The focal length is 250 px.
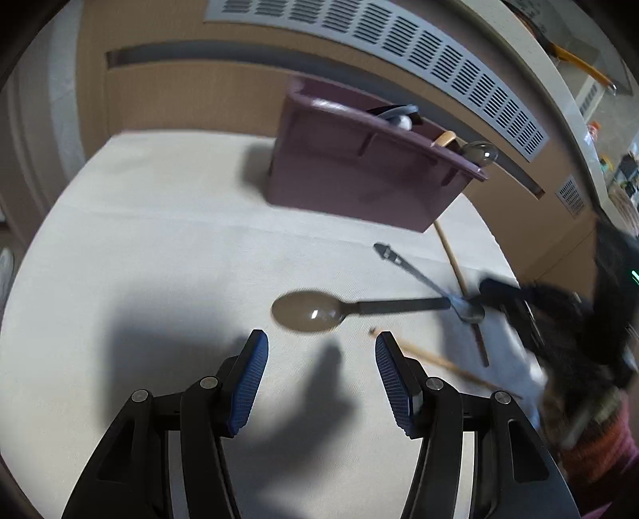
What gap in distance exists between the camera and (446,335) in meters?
0.191

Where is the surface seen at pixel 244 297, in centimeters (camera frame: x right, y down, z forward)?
(-4.9, 1.7, 15.3)

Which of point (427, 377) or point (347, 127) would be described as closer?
point (427, 377)

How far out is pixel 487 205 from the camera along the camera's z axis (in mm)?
426

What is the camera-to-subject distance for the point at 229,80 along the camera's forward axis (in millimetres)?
210

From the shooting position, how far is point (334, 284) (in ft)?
0.599

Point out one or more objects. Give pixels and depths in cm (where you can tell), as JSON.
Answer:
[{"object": "spoon", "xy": [360, 309], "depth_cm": 17.7}, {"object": "knitted sleeve", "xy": [599, 451]}, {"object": "cloth", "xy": [159, 247], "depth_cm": 14.8}, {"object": "bin", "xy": [360, 179], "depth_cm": 18.9}]

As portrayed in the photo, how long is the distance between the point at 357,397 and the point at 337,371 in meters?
0.022

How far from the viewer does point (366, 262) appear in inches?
8.10

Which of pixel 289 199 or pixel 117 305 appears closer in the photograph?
pixel 117 305

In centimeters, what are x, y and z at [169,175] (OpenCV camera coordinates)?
(-14.1, -9.0, 18.7)

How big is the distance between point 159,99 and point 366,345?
0.358m

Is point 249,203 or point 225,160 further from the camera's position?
point 225,160

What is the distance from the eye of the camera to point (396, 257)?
0.733ft

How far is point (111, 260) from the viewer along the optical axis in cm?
12.6

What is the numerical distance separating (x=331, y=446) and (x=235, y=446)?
0.055m

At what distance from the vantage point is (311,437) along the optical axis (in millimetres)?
117

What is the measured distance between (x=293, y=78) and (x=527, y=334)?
255 mm
